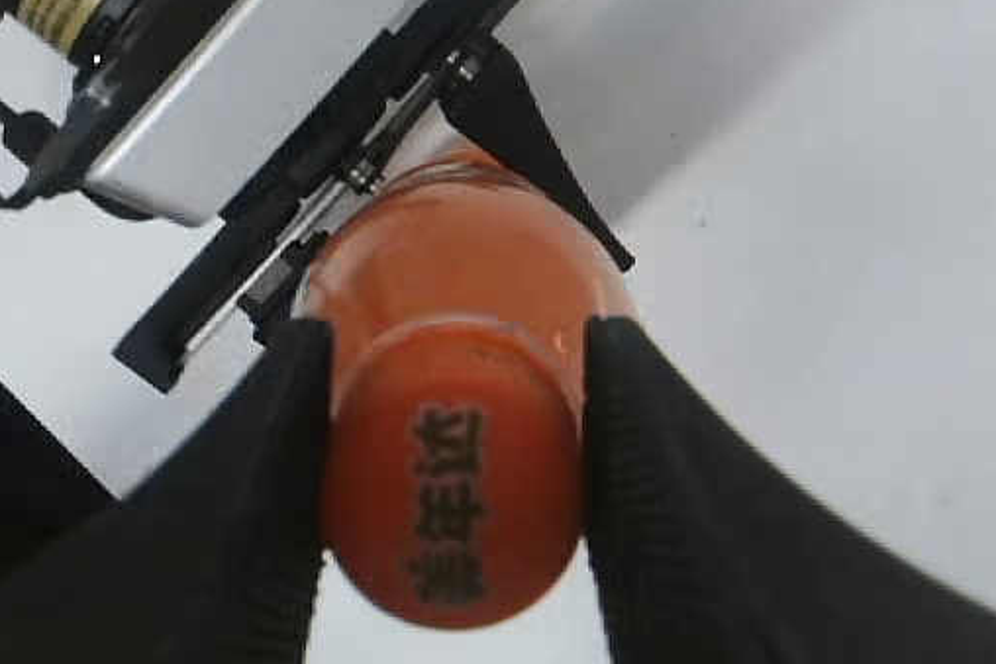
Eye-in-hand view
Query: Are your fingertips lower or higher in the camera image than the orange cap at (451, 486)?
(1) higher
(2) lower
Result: (1)
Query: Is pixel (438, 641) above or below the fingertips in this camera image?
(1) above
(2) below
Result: (2)
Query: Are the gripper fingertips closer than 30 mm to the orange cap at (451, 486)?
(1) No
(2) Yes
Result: (2)
